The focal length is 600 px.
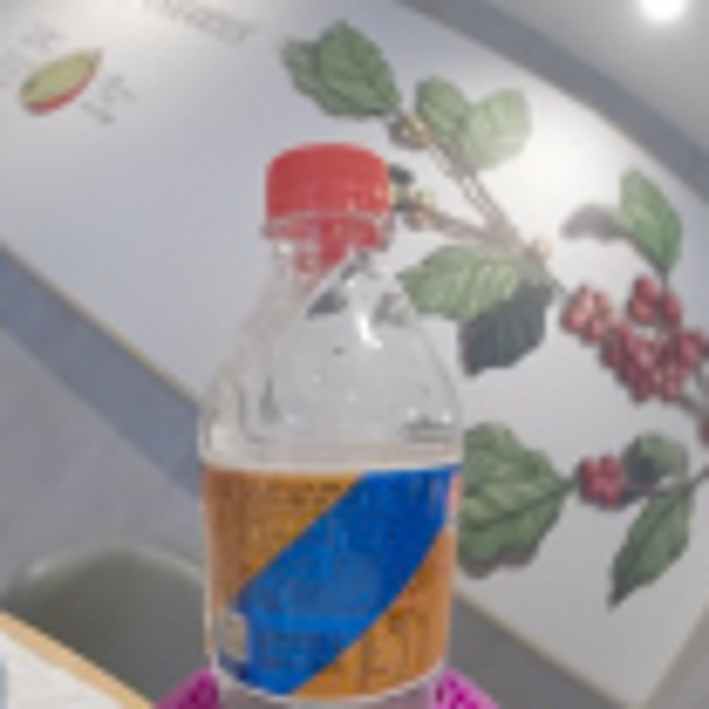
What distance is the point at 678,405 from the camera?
1.257 meters

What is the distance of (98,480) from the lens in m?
1.230

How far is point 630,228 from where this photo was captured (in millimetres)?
1340

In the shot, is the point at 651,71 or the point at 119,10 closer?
the point at 651,71

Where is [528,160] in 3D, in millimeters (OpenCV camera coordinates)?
(422, -482, 1364)

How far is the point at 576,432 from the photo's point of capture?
1236 millimetres

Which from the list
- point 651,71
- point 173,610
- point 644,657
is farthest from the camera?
point 651,71

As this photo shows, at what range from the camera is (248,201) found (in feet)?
4.341

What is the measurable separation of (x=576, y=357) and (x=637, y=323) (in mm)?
191

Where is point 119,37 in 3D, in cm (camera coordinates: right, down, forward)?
(-65.4, -93.3, 143.7)

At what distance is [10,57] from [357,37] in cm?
105.4

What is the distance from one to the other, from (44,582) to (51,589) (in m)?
0.023

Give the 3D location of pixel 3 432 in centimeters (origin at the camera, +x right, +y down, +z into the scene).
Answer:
(-84.1, 16.6, 124.6)

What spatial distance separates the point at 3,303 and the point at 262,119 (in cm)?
78.4

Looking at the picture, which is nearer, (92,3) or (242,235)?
(242,235)

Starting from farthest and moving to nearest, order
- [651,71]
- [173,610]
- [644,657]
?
[651,71], [644,657], [173,610]

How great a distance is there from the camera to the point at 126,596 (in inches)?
38.93

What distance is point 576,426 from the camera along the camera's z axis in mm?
1239

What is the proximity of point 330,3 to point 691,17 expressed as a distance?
96.4 cm

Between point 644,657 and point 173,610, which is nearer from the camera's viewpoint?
point 173,610

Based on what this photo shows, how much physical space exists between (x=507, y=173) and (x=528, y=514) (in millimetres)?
785

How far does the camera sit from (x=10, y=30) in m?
1.464

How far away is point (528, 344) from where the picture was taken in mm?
1269
